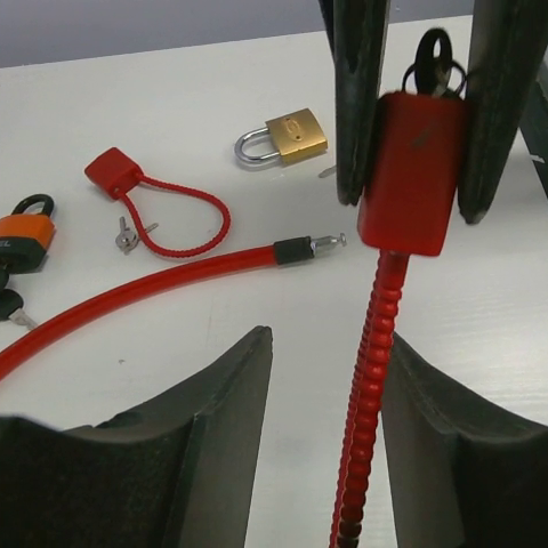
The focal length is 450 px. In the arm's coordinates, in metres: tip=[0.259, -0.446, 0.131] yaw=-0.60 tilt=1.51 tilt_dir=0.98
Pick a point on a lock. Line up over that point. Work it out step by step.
Lock: at (296, 134)
Where the gripper would land: (347, 438)
Gap right in the picture ≈ -0.035 m
Gap up in the picture ≈ 0.237 m
Picture right, in the arm's axes = (cos(yaw), sin(yaw)) = (cos(-0.60), sin(-0.60)) = (0.825, -0.565)
Picture up, in the arm's axes = (-sin(yaw), cos(yaw)) = (0.565, 0.825)
Move = gap right * picture right + gap up * picture up = -0.035 * (0.825, -0.565) + 0.237 * (0.565, 0.825) = (0.105, 0.215) m
Goal = tip + move = (0.259, -0.446) + (0.105, 0.215) = (0.364, -0.231) m
Distance to move = sqrt(0.105^2 + 0.215^2) = 0.239 m
Lined up before moving (within 0.02 m)? 0.239 >= 0.02, so no
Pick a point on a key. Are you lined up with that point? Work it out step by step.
Key: at (3, 307)
Where the gripper would land: (347, 438)
Gap right in the picture ≈ -0.236 m
Gap up in the picture ≈ 0.092 m
Picture right, in the arm's axes = (cos(yaw), sin(yaw)) = (cos(-0.60), sin(-0.60)) = (0.825, -0.565)
Picture up, in the arm's axes = (-sin(yaw), cos(yaw)) = (0.565, 0.825)
Move = gap right * picture right + gap up * picture up = -0.236 * (0.825, -0.565) + 0.092 * (0.565, 0.825) = (-0.143, 0.209) m
Goal = tip + move = (0.259, -0.446) + (-0.143, 0.209) = (0.116, -0.237) m
Distance to move = sqrt((-0.143)^2 + 0.209^2) = 0.253 m
Lined up (within 0.02 m)? 0.253 >= 0.02, so no
